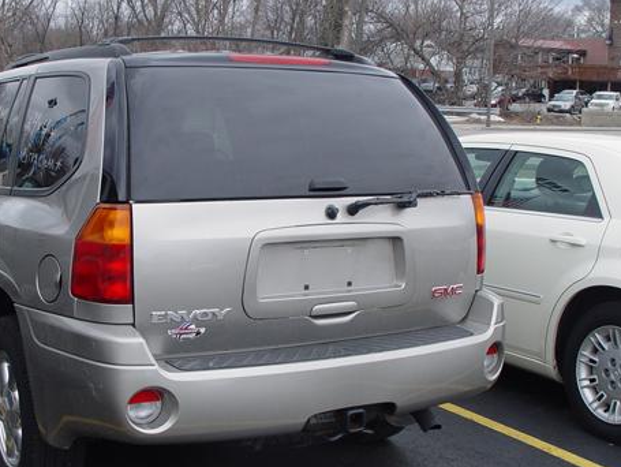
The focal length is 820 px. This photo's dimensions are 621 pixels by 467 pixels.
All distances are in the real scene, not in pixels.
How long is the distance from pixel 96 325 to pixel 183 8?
1731 inches

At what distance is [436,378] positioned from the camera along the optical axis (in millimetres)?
3335

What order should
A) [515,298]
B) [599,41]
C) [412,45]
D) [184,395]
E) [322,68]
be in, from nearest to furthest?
[184,395], [322,68], [515,298], [412,45], [599,41]

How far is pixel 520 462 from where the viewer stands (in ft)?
13.8

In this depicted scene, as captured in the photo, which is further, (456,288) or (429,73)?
(429,73)

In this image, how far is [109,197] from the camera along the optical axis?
2.84m

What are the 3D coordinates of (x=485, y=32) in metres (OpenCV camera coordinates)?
(10.26, -11.84, 48.80)

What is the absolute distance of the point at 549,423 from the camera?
15.6 ft

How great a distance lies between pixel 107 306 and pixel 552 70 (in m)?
55.8

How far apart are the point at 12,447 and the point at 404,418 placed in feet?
5.57

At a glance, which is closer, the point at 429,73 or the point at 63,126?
the point at 63,126

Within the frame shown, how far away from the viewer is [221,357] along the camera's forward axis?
9.76 feet

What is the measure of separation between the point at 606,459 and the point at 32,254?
119 inches

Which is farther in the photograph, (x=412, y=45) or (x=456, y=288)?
(x=412, y=45)

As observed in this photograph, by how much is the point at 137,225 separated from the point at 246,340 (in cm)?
60

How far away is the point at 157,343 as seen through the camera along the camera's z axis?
2.85 metres

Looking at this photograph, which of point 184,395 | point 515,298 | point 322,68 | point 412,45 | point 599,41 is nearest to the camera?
point 184,395

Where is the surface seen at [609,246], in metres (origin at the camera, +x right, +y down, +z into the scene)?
(1.62, 0.07, 4.53)

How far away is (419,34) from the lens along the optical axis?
170ft

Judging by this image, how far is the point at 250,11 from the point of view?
4199cm

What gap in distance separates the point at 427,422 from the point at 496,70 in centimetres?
4738

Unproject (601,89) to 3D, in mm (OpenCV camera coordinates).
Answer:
(21245, -10532, 60983)

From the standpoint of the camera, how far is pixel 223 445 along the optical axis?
13.1 ft
